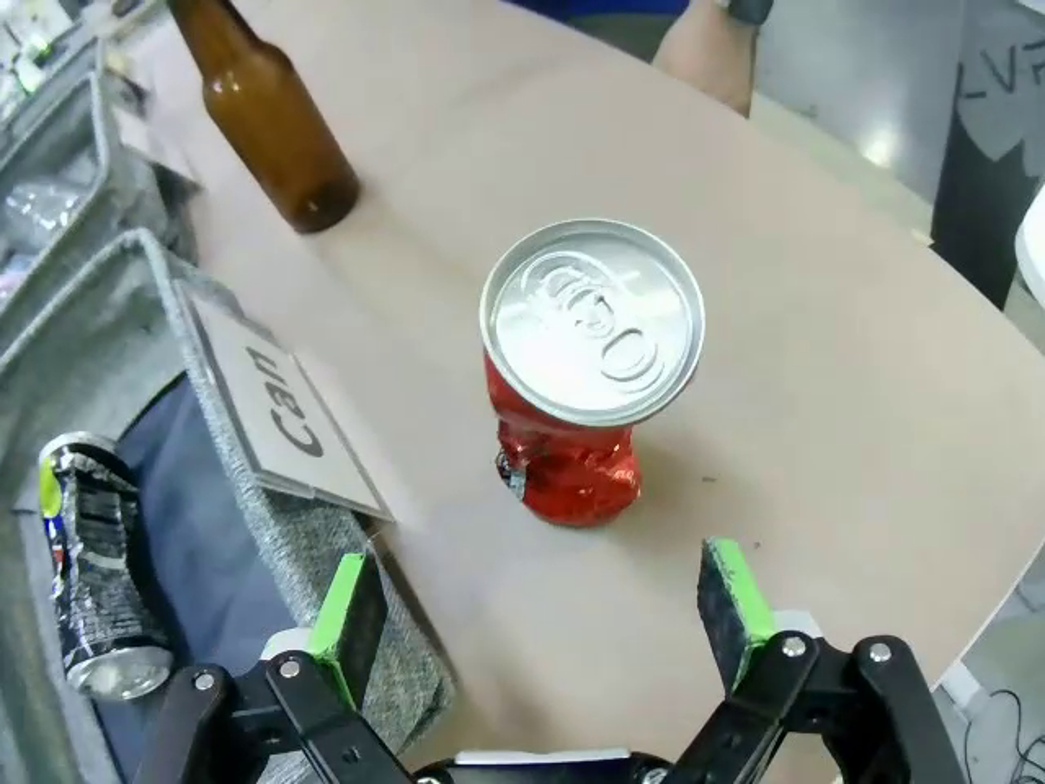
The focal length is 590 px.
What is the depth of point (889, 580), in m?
0.19
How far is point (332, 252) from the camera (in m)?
0.34
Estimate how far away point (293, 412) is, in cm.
24.0
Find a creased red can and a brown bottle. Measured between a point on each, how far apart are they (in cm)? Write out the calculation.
Creased red can: at (590, 306), depth ≈ 13.4 cm
Brown bottle: at (258, 102), depth ≈ 26.0 cm
Offset in the image plane ≈ 20.5 cm
Depth offset = 26.0 - 13.4 = 12.6 cm
Distance = √(offset in the image plane² + depth offset²) = √(20.5² + 12.6²) = 24.1 cm
